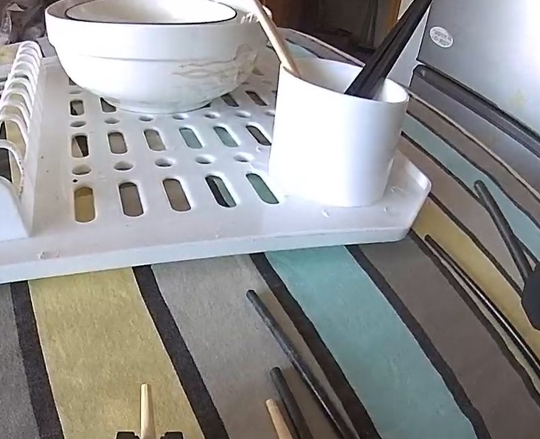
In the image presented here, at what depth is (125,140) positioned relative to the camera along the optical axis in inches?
10.19

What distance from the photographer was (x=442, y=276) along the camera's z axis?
22.7cm

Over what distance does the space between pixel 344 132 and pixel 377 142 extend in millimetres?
19

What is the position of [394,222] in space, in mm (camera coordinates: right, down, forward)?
(65, -1, 222)

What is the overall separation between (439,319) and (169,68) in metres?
0.197

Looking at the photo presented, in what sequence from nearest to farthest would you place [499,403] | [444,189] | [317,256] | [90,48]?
[499,403] → [317,256] → [90,48] → [444,189]

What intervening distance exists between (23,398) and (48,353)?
20 mm

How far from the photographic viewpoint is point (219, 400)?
140mm

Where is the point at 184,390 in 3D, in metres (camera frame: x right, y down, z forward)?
(-0.028, 0.058, 0.140)

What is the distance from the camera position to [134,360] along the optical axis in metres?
0.145

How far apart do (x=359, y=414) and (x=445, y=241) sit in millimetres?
142

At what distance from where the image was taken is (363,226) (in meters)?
0.212

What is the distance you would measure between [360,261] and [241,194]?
0.224 ft

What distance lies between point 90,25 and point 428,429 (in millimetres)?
260

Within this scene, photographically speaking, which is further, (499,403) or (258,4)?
(258,4)

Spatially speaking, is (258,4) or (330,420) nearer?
(330,420)

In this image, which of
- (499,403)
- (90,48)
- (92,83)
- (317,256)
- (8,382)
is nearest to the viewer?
(8,382)

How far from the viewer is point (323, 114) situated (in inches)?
8.02

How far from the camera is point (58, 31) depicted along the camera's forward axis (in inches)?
9.27

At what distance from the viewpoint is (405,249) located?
236 mm

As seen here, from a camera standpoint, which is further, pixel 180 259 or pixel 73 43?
pixel 73 43

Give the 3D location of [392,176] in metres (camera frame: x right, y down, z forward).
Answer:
(0.076, -0.029, 0.265)

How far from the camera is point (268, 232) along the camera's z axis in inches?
7.80
